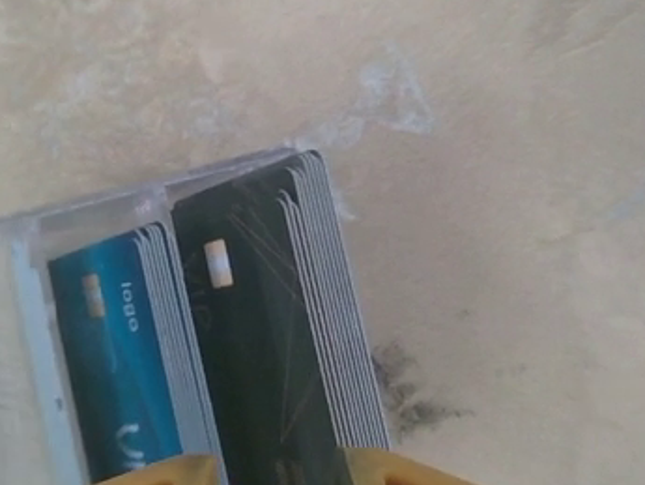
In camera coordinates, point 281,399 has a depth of seven inches.
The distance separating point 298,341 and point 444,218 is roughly four inches.
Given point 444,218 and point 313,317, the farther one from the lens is point 444,218.
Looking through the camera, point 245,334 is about seven inches away.
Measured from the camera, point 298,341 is six inches away.
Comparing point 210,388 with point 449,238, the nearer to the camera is point 210,388.
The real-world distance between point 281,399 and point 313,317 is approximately one inch.
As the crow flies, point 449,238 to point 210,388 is four inches.
